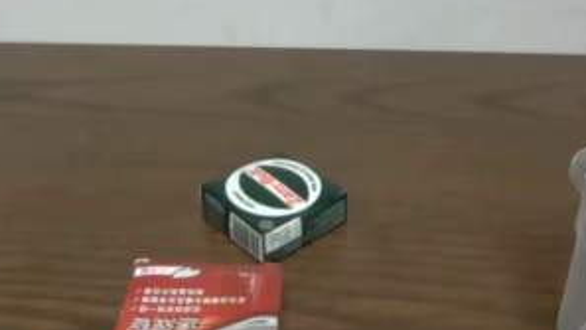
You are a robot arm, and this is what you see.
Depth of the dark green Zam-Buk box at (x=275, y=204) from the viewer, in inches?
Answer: 14.3 inches or so.
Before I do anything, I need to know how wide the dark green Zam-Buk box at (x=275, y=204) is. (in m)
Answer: 0.068 meters or so.
